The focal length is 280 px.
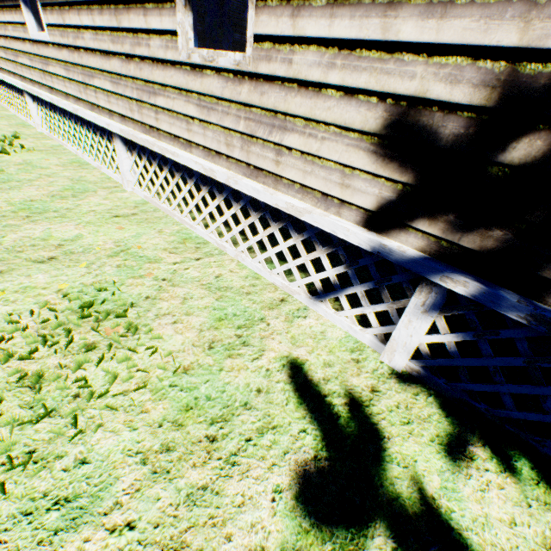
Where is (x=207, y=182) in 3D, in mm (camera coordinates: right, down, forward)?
(-836, -1155, 3406)

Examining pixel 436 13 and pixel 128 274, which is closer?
pixel 436 13

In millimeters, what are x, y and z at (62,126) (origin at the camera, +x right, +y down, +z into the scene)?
(-4789, -3338, 6191)

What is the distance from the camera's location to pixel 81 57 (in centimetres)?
421

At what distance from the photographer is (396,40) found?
5.20 ft

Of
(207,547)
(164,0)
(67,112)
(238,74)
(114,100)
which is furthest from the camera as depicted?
(67,112)

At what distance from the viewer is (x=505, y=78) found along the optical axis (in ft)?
4.44

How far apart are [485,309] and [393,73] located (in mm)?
1617

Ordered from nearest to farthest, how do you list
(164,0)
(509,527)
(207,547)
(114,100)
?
(207,547) → (509,527) → (164,0) → (114,100)

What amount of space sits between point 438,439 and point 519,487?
50 cm

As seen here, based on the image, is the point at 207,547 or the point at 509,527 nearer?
the point at 207,547

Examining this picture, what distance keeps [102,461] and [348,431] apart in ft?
5.11

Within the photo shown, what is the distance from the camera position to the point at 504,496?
5.69 ft

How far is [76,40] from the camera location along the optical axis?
412 centimetres

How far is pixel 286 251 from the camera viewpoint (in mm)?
2938

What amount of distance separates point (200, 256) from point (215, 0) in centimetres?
435

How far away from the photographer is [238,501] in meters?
1.55

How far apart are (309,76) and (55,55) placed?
18.2ft

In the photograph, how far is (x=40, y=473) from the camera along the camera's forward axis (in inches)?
60.6

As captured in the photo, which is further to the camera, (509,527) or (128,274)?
(128,274)

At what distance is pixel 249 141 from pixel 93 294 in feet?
6.88

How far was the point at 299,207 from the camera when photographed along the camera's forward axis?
2346 mm

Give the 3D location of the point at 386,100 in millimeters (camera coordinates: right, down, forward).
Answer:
(697, -1096, 1723)
